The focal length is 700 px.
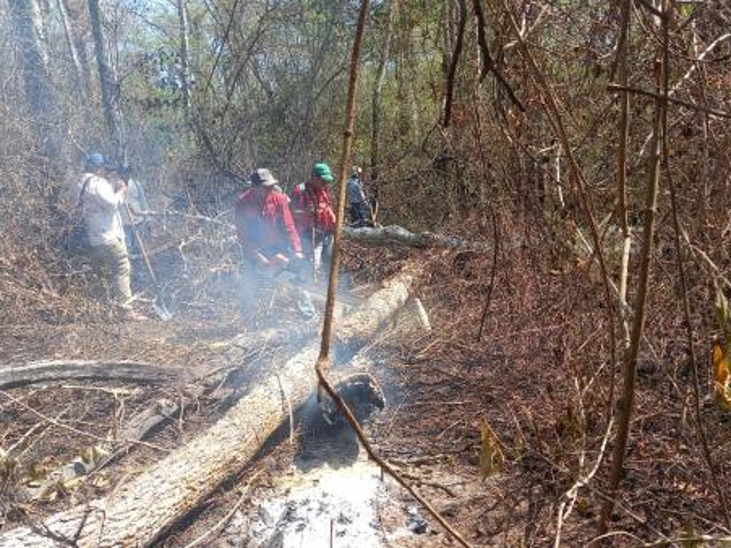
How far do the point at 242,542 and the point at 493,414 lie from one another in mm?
1932

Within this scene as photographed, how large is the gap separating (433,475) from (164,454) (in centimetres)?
179

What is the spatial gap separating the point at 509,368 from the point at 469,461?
1.16 m

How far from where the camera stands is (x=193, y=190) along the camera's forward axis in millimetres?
10696

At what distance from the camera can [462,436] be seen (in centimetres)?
463

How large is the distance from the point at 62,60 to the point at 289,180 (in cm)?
498

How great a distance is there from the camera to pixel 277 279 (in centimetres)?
765

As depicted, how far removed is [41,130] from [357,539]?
746 centimetres

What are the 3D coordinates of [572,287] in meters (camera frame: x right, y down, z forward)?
(1.30, 0.09, 4.31)

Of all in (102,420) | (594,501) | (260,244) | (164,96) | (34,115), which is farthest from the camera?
(164,96)

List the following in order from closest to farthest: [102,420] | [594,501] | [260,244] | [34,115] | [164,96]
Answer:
[594,501], [102,420], [260,244], [34,115], [164,96]

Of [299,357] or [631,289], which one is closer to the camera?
[631,289]

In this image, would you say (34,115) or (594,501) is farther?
(34,115)

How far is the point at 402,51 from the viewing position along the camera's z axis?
3442 millimetres

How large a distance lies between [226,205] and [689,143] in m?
7.64

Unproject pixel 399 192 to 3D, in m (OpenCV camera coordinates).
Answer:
(0.51, -1.22, 10.41)

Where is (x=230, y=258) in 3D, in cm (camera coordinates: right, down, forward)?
(-160, -18, 845)

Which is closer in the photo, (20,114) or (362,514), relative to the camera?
(362,514)

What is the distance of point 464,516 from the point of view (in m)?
3.83

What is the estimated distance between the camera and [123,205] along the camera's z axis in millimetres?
8466

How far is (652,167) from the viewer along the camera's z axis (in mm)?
1453

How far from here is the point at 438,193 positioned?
9.49 metres

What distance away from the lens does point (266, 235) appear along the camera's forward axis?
7.43 meters
